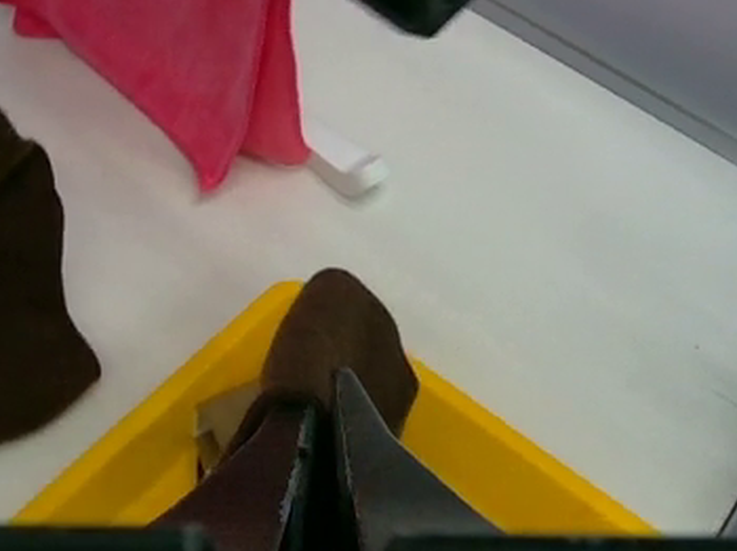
(1) How far is the surface at (468,104) to the surface at (228,194) in cm?
Solution: approx. 21.2 cm
(2) Distance of the surface at (72,106) from the lens in cm?
Solution: approx. 59.0 cm
(3) In three-dimensional space, how far apart are the surface at (198,299) and the surface at (512,89) in cm?
Solution: approx. 32.2 cm
(4) What's the camera's distance to the surface at (228,194) in cm?
Solution: approx. 56.0 cm
